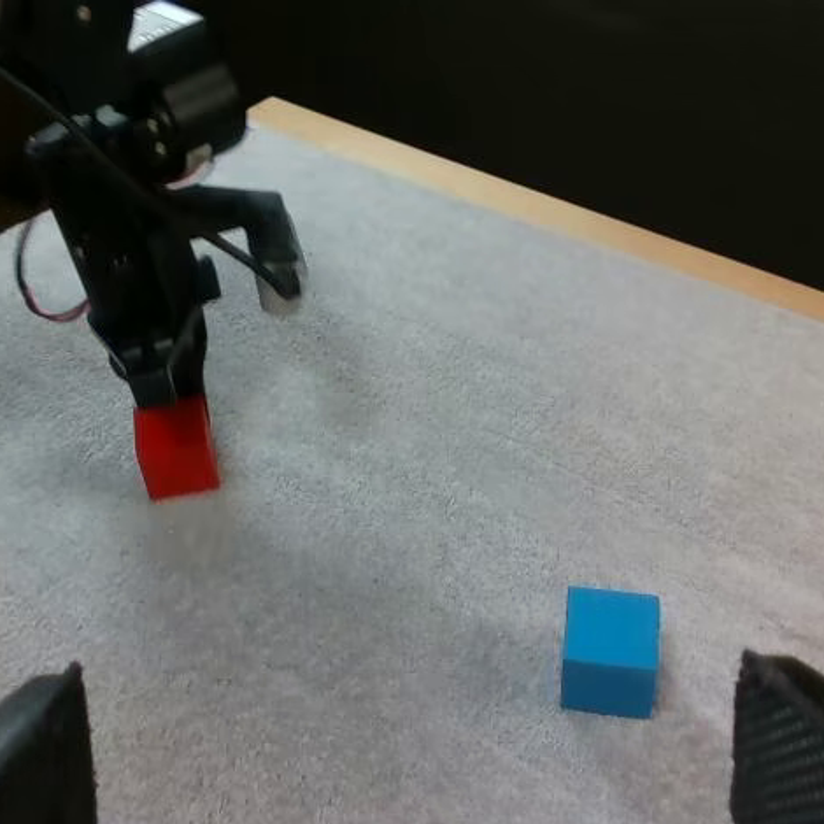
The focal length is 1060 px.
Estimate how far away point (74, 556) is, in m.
0.574
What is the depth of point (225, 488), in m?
0.602
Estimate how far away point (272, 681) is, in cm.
50.6
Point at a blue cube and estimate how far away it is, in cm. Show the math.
Pixel: (610, 649)
Opposite edges: (605, 714), (617, 590)
Size in pixels = sqrt((617 - 605)**2 + (714 - 590)**2) = 125 px
Real size ~ 5.5 cm
Distance from the camera = focal length * real size / size in pixels = 1060 * 5.5 / 125 = 46.6 cm
